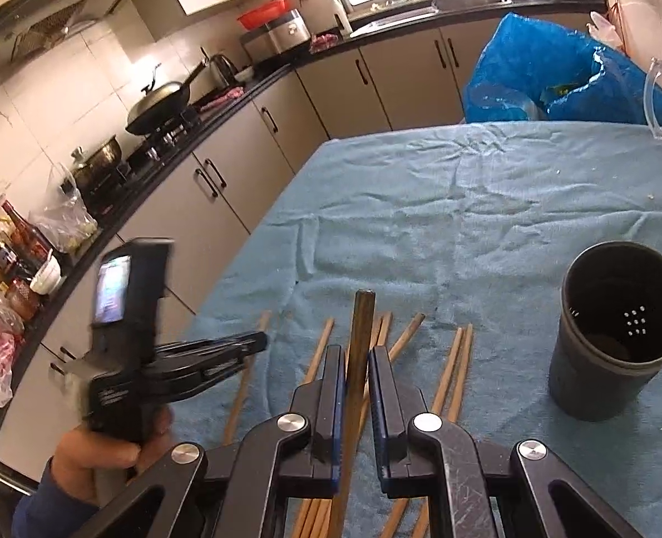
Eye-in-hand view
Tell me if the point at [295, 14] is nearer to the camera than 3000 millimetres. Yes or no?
yes

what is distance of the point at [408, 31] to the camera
approximately 111.9 centimetres

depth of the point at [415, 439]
approximately 7.2 centimetres

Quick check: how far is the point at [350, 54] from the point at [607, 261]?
approximately 149.1 centimetres

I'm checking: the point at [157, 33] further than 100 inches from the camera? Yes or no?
no

